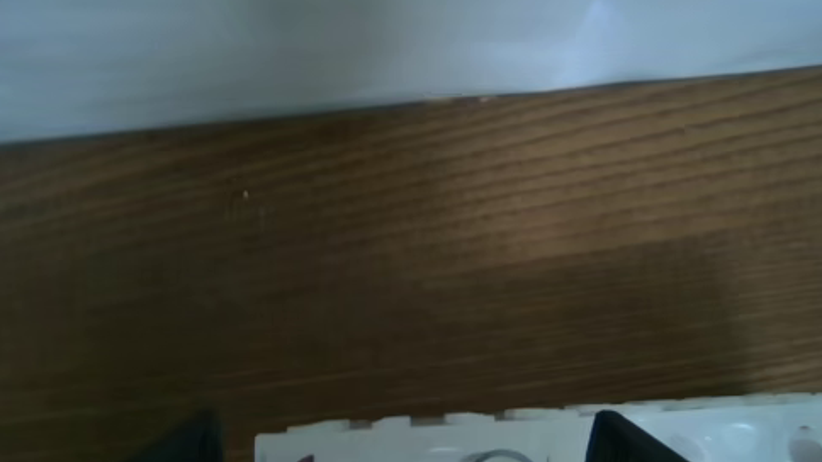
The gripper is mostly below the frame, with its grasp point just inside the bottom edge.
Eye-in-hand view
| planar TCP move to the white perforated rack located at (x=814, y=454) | right: 4 inches / down: 1 inch |
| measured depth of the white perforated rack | 5 inches |
